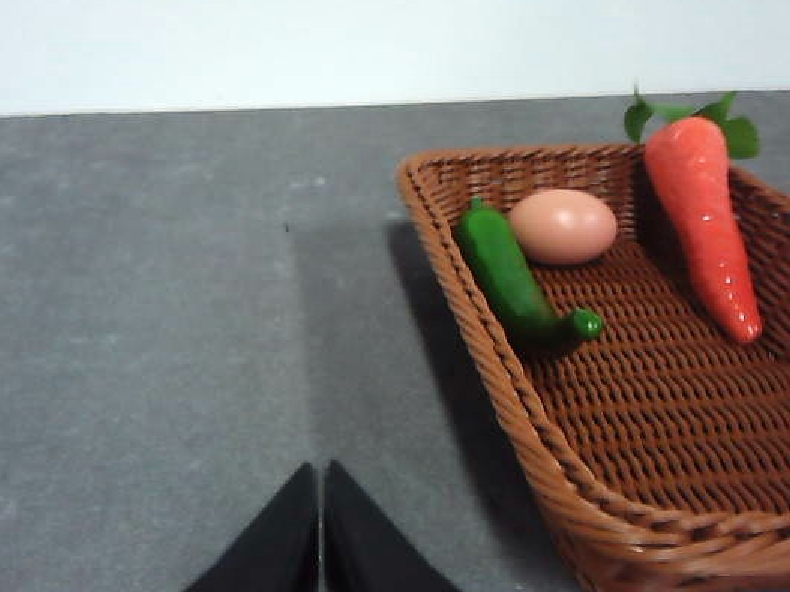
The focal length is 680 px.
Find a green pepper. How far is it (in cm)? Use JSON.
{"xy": [514, 273], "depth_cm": 34.2}
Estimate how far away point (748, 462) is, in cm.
27.1
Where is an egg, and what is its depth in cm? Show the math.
Location: (561, 227)
Edge pixels: (511, 227), (618, 227)
Size in the image = 618 − 511 = 107 px
Real size ≈ 5.9 cm
Depth = focal length × real size / size in the image = 680 × 5.9 / 107 = 37.5 cm
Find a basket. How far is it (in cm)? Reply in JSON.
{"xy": [552, 451], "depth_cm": 20.4}
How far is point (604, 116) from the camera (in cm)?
67.3
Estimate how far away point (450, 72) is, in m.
0.719
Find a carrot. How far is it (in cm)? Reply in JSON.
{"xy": [708, 221], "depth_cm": 35.8}
